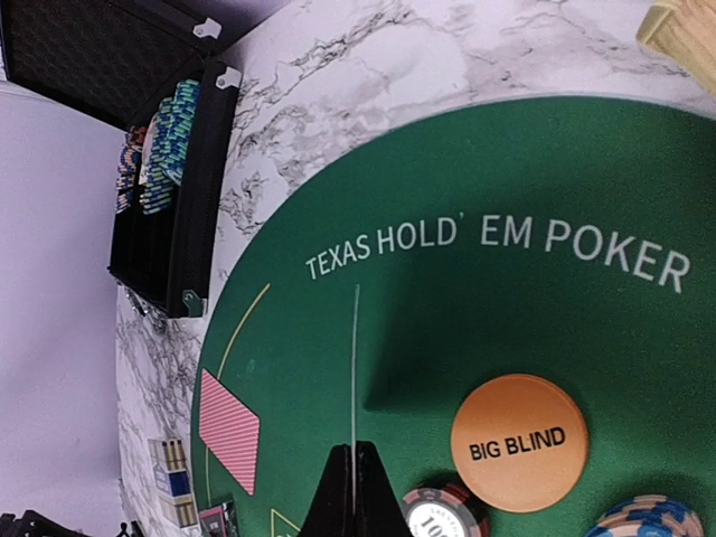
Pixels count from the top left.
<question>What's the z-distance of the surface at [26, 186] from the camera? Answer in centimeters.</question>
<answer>47.3 centimeters</answer>
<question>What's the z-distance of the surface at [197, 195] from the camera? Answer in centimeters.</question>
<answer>27.2 centimeters</answer>
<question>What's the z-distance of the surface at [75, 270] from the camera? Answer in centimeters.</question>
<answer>55.0 centimeters</answer>
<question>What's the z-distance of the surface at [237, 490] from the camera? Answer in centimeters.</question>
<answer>23.9 centimeters</answer>
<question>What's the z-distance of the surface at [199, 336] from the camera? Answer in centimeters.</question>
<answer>29.6 centimeters</answer>
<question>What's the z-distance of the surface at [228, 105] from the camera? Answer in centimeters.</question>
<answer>28.1 centimeters</answer>
